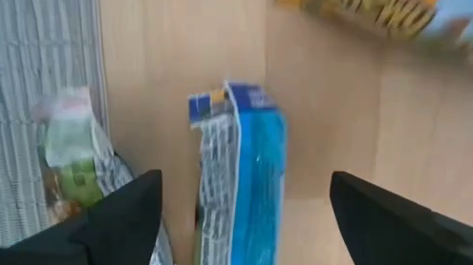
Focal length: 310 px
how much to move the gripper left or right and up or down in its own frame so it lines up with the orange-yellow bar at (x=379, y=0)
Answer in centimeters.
The sideways and vertical offset from the gripper's axis to the orange-yellow bar at (x=379, y=0) is 4.1 cm to the right and 6.3 cm up.
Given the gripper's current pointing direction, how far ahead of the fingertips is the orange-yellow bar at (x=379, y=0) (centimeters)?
1.0 cm from the fingertips.
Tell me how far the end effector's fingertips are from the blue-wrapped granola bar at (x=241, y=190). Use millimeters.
The fingertips are 5 mm from the blue-wrapped granola bar at (x=241, y=190).
